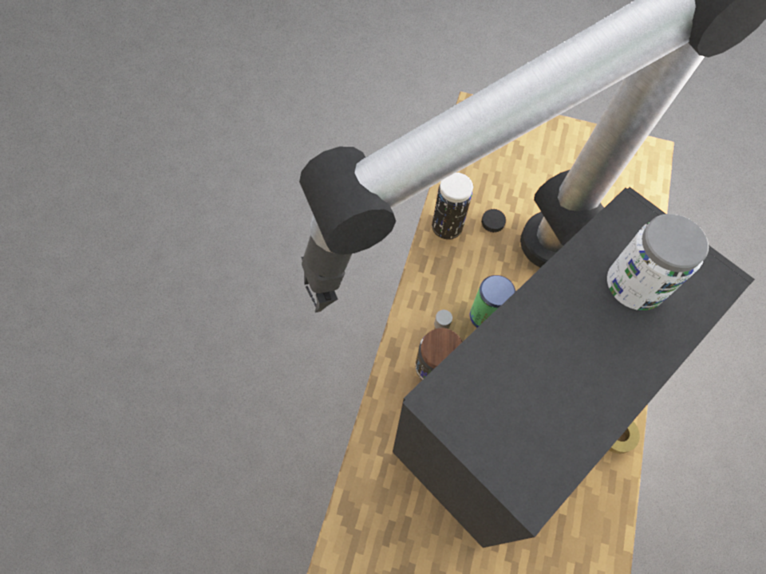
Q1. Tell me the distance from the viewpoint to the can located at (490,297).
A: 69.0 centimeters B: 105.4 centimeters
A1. B: 105.4 centimeters

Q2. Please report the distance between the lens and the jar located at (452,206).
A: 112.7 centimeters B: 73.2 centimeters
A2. A: 112.7 centimeters

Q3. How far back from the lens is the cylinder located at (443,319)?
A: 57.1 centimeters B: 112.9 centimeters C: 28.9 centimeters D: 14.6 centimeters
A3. B: 112.9 centimeters

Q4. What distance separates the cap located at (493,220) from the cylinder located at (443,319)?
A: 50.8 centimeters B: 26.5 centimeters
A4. B: 26.5 centimeters

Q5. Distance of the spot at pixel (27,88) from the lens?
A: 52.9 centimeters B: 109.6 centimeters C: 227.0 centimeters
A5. C: 227.0 centimeters

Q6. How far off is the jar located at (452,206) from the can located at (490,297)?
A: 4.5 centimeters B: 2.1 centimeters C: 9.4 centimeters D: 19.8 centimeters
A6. D: 19.8 centimeters

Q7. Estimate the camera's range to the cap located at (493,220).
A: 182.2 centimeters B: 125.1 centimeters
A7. B: 125.1 centimeters

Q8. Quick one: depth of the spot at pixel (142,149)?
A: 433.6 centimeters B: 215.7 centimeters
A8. B: 215.7 centimeters

